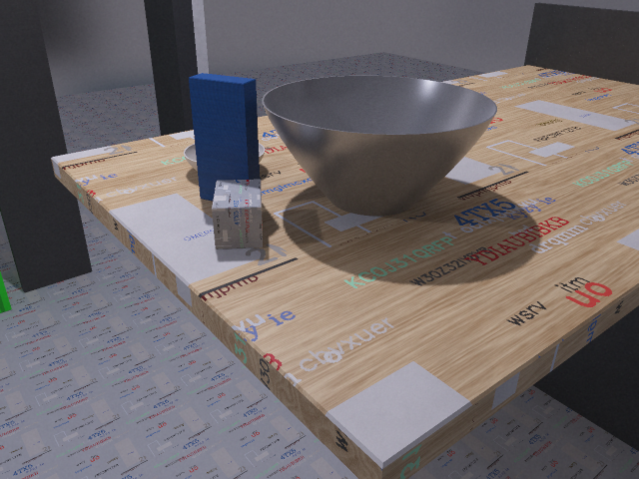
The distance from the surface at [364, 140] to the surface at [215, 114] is 17.6 centimeters.
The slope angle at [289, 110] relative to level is 61°.
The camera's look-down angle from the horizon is 28°.
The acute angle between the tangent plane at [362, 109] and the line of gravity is 32°.
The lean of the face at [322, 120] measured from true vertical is 32°.
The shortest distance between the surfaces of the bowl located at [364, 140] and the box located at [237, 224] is 4.2 centimeters.
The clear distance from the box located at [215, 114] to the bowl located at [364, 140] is 0.5 centimeters.
